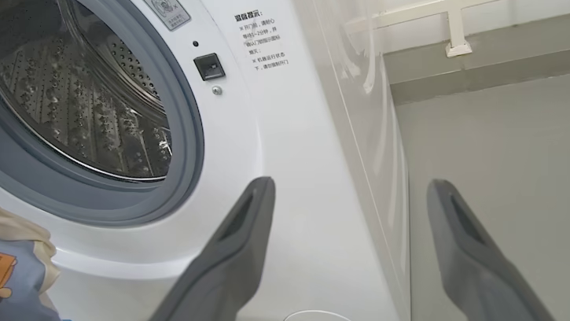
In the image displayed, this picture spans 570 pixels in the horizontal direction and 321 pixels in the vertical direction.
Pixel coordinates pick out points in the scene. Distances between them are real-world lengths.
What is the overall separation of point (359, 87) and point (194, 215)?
23.8 cm

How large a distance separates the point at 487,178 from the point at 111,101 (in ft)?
2.385

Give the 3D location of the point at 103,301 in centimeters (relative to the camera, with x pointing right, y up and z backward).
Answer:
(-24.9, -19.4, -58.9)

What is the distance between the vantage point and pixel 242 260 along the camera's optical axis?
82 mm

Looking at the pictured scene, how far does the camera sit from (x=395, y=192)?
56.3cm

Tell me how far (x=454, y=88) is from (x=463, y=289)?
103.1 cm

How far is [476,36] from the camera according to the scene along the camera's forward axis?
106.0 cm

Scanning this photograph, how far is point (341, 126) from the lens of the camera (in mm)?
338

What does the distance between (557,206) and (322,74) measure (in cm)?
55.0

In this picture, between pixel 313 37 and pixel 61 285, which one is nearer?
pixel 313 37

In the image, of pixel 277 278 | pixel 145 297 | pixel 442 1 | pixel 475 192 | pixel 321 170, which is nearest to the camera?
pixel 321 170

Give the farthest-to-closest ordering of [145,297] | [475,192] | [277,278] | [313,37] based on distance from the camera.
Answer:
1. [475,192]
2. [145,297]
3. [277,278]
4. [313,37]

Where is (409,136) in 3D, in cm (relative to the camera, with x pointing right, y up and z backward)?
(31.1, 5.9, -94.0)

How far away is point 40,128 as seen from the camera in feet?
1.838

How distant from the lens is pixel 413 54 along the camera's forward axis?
3.612 ft

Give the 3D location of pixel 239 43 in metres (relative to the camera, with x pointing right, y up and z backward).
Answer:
(-0.034, 0.089, -0.295)

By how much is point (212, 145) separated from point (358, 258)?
191 mm

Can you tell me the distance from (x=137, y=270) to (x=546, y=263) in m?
0.574

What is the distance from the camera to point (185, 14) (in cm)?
31.1

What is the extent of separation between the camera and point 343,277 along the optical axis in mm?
438

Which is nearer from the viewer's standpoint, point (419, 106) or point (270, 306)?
point (270, 306)

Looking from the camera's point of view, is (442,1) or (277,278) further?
(442,1)

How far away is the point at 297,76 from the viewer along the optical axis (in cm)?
30.0
